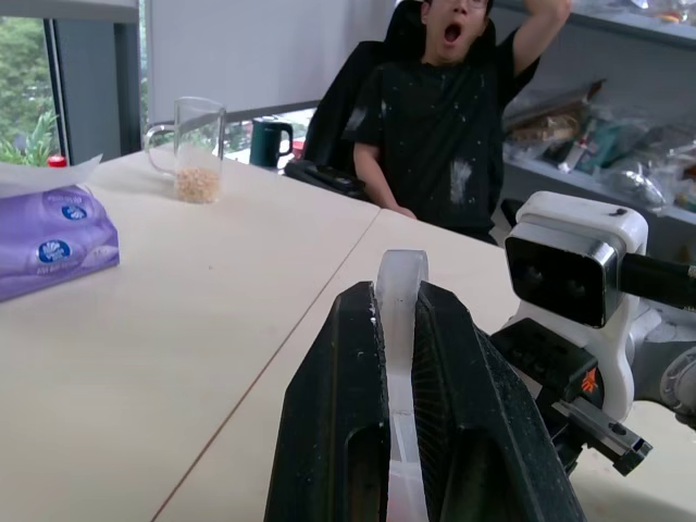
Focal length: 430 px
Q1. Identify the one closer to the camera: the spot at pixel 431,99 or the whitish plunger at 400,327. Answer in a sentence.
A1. The whitish plunger at 400,327 is the nearer one.

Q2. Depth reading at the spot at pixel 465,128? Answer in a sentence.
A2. It's about 41.5 in away.

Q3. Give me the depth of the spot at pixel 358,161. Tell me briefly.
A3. About 43.6 in from the camera.

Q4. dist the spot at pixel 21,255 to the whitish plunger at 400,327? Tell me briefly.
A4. Roughly 13.8 in in a straight line.

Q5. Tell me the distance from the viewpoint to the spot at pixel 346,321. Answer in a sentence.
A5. It's roughly 3.2 in from the lens.

